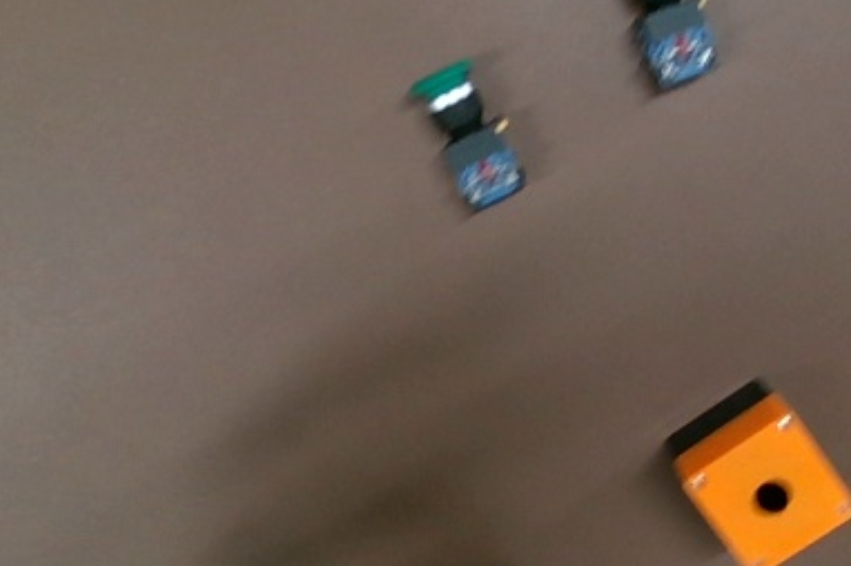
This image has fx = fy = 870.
how wide would u say the orange box at (751,466) is
Give it in centimeters. Answer in JSON.
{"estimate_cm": 7.6}
Estimate the distance between the camera and the orange box at (751,466). Give it in centimeters. Answer in JSON.
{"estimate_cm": 48.7}
